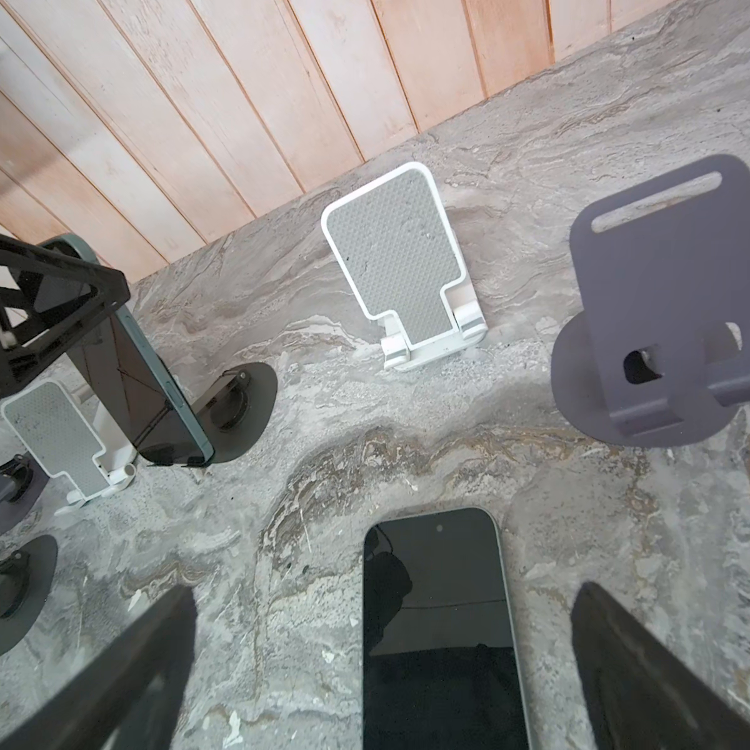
Is the gripper to the left of the teal-edged phone in the image? Write 1 for yes and 0 for no.
0
What two moves in the plane at right angles to the fingers would put the TCP in line with the purple stand at (662, 311)? Report lengths in centimeters.
10.5 centimeters right and 3.5 centimeters up in the gripper frame.
The dark round phone stand at (246, 402), left of the hand or right of it?
Confirmed: left.
